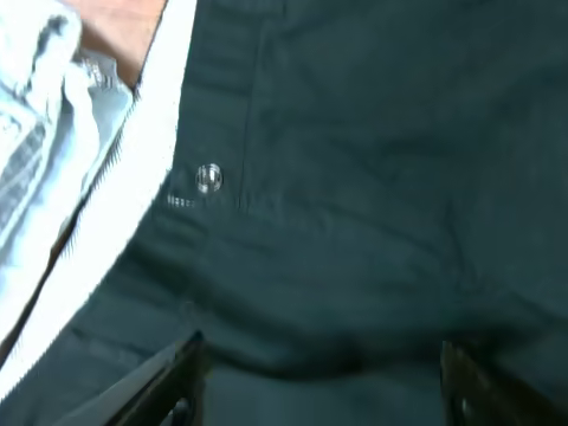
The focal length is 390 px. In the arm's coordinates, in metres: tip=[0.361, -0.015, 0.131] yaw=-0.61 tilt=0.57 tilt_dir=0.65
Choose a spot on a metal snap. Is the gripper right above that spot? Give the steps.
Metal snap: at (210, 179)
Spot straight below the gripper: (279, 287)
Error right in the image ≈ -0.043 m
Error up in the image ≈ 0.065 m
Image right, in the arm's axes = (cos(yaw), sin(yaw)) = (cos(-0.61), sin(-0.61)) = (0.820, -0.573)
Image up, in the arm's axes = (-sin(yaw), cos(yaw)) = (0.573, 0.820)
Move = error right × image right + error up × image up = -0.043 × (0.820, -0.573) + 0.065 × (0.573, 0.820) = (0.002, 0.078) m
Target = tip + move = (0.361, -0.015) + (0.002, 0.078) = (0.363, 0.063) m
Length of the move = √(0.002² + 0.078²) = 0.078 m
Lined up (within 0.02 m)? 0.078 ≥ 0.02, so no
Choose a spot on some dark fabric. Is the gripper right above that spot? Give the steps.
Dark fabric: at (445, 178)
Spot straight below the gripper: (279, 287)
Error right in the image ≈ 0.110 m
Error up in the image ≈ 0.072 m
Image right, in the arm's axes = (cos(yaw), sin(yaw)) = (cos(-0.61), sin(-0.61)) = (0.820, -0.573)
Image up, in the arm's axes = (-sin(yaw), cos(yaw)) = (0.573, 0.820)
Move = error right × image right + error up × image up = 0.110 × (0.820, -0.573) + 0.072 × (0.573, 0.820) = (0.131, -0.004) m
Target = tip + move = (0.361, -0.015) + (0.131, -0.004) = (0.492, -0.019) m
Length of the move = √(0.131² + (-0.004)²) = 0.131 m
Lined up (within 0.02 m)? 0.131 ≥ 0.02, so no
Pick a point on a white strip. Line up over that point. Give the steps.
White strip: at (126, 202)
Spot straight below the gripper: (279, 287)
Error right in the image ≈ -0.089 m
Error up in the image ≈ 0.049 m
Image right, in the arm's axes = (cos(yaw), sin(yaw)) = (cos(-0.61), sin(-0.61)) = (0.820, -0.573)
Image up, in the arm's axes = (-sin(yaw), cos(yaw)) = (0.573, 0.820)
Move = error right × image right + error up × image up = -0.089 × (0.820, -0.573) + 0.049 × (0.573, 0.820) = (-0.045, 0.091) m
Target = tip + move = (0.361, -0.015) + (-0.045, 0.091) = (0.316, 0.076) m
Length of the move = √((-0.045)² + 0.091²) = 0.102 m
Already lined up (within 0.02 m)? 0.102 ≥ 0.02, so no
